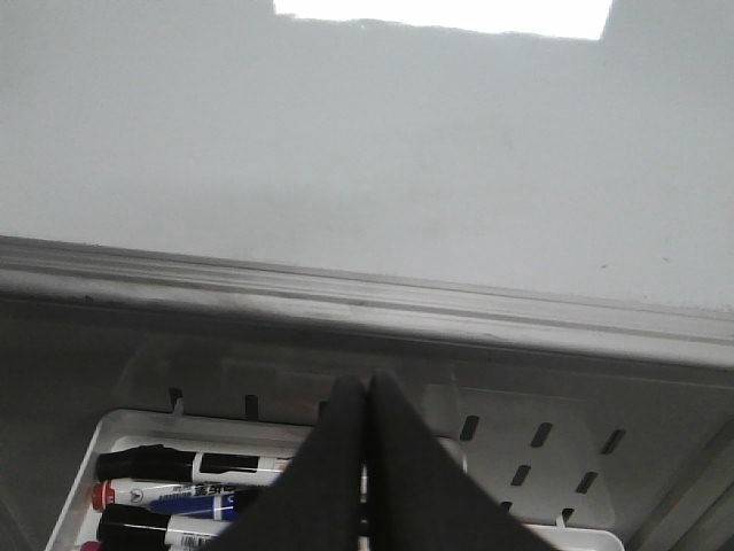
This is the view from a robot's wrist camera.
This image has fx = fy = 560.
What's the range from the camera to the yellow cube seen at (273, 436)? There isn't a yellow cube in this view.
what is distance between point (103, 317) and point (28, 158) ~6.0cm.
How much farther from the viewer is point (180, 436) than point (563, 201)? ~11.7cm.
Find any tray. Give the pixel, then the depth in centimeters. (86, 459), 29.4cm
